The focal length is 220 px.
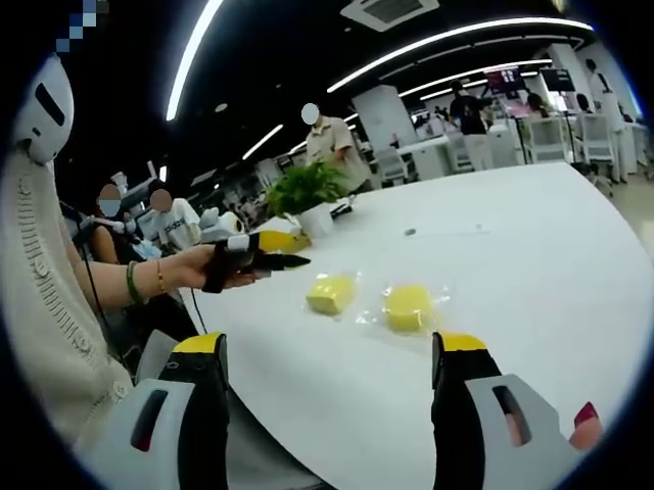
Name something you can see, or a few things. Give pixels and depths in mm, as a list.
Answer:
- square block (330, 295): 430 mm
- potted plant (307, 189): 858 mm
- round block (408, 306): 311 mm

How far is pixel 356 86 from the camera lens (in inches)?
176.22

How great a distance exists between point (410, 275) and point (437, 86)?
6661mm

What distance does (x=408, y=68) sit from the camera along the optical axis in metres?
4.028

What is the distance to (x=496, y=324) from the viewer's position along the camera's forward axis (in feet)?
0.749

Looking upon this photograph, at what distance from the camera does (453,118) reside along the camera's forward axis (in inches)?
83.95

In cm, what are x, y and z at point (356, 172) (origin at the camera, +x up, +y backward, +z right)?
(58.7, -174.6, 23.0)

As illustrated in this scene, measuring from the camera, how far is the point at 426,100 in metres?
4.795

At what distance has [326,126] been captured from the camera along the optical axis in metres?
1.664

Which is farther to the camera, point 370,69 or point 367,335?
point 370,69

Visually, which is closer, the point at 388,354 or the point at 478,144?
the point at 388,354

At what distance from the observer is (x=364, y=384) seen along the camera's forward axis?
0.256m

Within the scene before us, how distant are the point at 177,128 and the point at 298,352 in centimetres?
405.4

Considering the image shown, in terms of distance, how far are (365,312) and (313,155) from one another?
5.585 feet

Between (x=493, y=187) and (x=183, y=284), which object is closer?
(x=183, y=284)

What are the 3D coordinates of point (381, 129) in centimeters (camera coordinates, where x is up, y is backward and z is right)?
(302.9, -513.6, 142.1)

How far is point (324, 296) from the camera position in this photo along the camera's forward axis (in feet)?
1.432

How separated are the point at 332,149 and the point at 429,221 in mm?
1336
